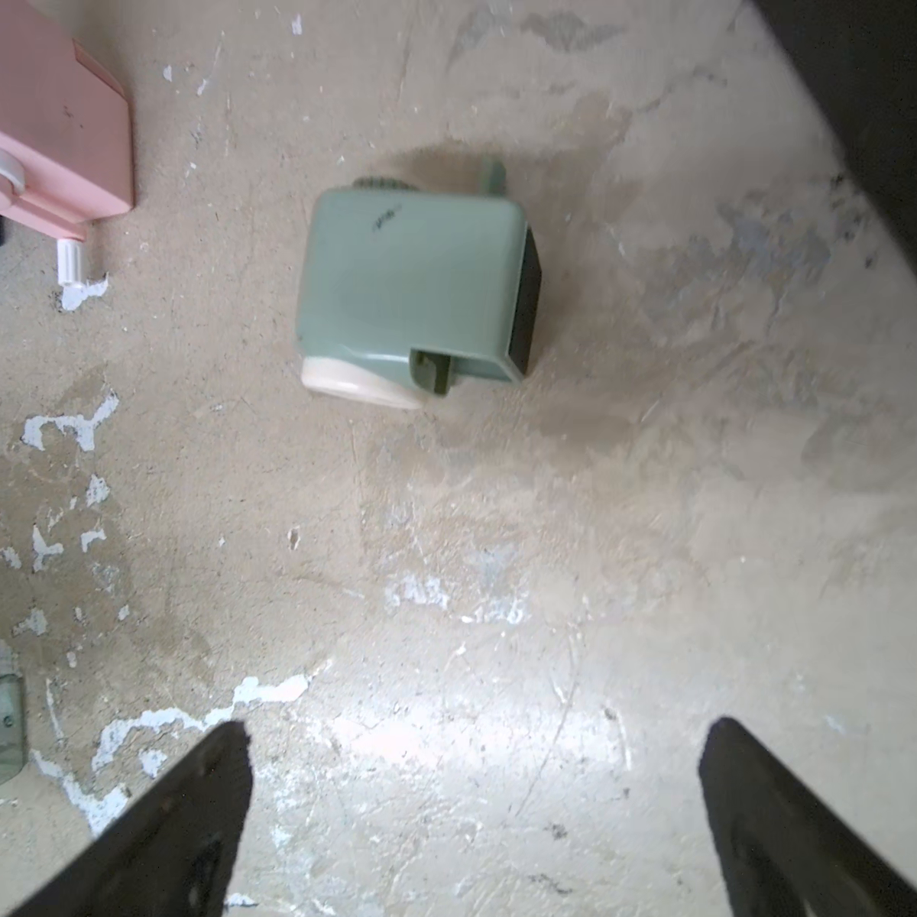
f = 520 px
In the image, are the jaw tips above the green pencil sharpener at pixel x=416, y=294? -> no
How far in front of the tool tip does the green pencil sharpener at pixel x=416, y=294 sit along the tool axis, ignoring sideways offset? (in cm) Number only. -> 10.9
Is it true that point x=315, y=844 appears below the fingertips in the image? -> yes
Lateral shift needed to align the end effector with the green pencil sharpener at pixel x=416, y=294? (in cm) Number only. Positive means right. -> -2.0
